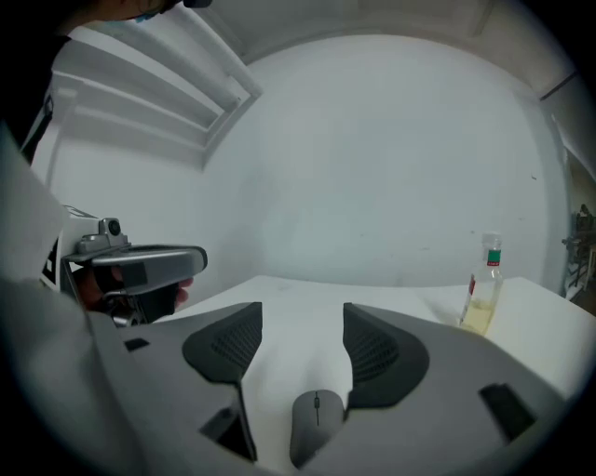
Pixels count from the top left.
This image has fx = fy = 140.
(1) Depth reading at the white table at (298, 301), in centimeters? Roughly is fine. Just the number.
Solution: 40
